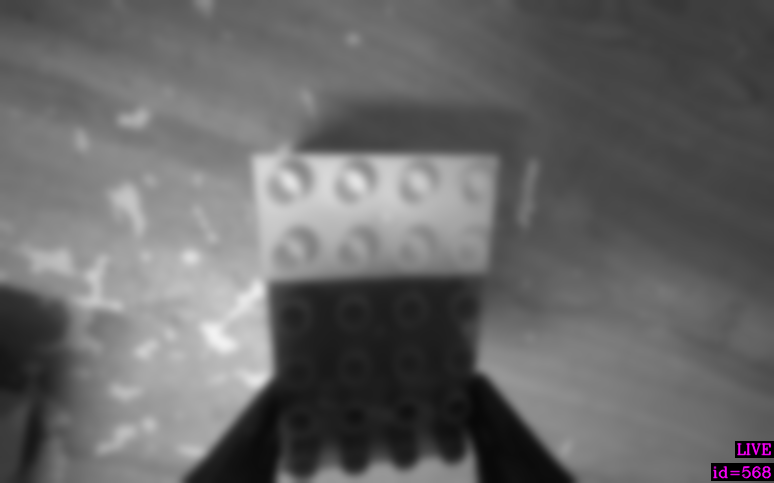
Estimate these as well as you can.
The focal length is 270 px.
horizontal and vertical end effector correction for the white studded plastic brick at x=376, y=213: left by 2 millimeters, up by 59 millimeters
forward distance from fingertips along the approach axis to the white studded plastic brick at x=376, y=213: 8 millimeters
